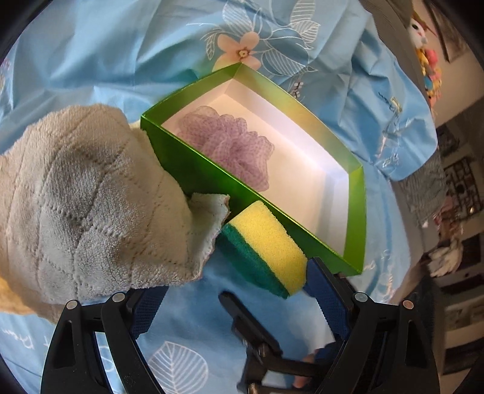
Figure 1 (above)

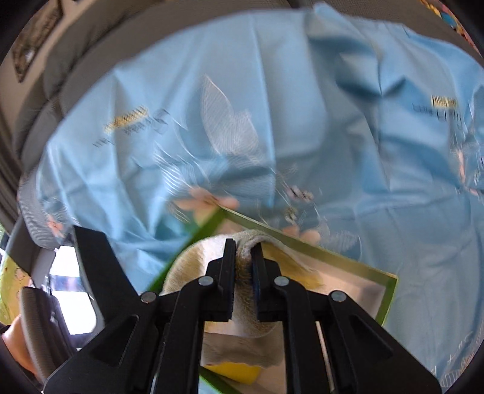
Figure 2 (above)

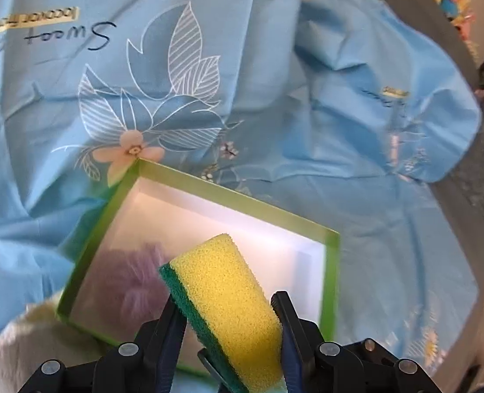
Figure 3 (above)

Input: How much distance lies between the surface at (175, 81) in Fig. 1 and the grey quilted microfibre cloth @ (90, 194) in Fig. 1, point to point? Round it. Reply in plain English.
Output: Taking depth into account, the surface at (175, 81) in Fig. 1 and the grey quilted microfibre cloth @ (90, 194) in Fig. 1 are 24 centimetres apart.
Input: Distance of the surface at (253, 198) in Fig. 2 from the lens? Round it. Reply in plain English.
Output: The distance from the camera to the surface at (253, 198) in Fig. 2 is 27 centimetres.
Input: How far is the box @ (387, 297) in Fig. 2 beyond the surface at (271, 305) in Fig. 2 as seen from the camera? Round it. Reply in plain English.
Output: From the viewpoint, the box @ (387, 297) in Fig. 2 is farther than the surface at (271, 305) in Fig. 2 by approximately 7 centimetres.
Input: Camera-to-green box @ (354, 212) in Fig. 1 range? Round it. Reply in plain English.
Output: The range from the camera to the green box @ (354, 212) in Fig. 1 is 24 centimetres.
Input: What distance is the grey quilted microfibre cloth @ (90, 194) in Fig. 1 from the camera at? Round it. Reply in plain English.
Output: The grey quilted microfibre cloth @ (90, 194) in Fig. 1 is at a depth of 7 centimetres.
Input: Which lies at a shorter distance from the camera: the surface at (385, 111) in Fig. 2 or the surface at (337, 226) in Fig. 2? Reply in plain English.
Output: Between the surface at (385, 111) in Fig. 2 and the surface at (337, 226) in Fig. 2, the one that comes first in depth is the surface at (385, 111) in Fig. 2.
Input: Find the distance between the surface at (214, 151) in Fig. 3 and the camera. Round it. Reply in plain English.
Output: The camera's distance to the surface at (214, 151) in Fig. 3 comes out to 35 centimetres.
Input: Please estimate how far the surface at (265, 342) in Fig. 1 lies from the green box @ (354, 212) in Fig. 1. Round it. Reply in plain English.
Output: The green box @ (354, 212) in Fig. 1 lies at a distance from the surface at (265, 342) in Fig. 1 of about 22 centimetres.
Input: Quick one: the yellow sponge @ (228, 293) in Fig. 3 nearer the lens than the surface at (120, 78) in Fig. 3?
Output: Yes
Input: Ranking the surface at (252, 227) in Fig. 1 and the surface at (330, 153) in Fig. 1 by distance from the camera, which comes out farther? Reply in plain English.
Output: In terms of distance to the camera, between the surface at (252, 227) in Fig. 1 and the surface at (330, 153) in Fig. 1 the larger belongs to the surface at (330, 153) in Fig. 1.
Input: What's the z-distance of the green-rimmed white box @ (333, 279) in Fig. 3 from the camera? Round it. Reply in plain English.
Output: The picture puts the green-rimmed white box @ (333, 279) in Fig. 3 at a depth of 30 centimetres.
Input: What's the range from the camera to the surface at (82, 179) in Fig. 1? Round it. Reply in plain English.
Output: The camera is separated from the surface at (82, 179) in Fig. 1 by 7 centimetres.
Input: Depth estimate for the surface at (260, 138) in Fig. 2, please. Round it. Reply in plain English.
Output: As far as I can tell, the surface at (260, 138) in Fig. 2 is 20 centimetres from the camera.
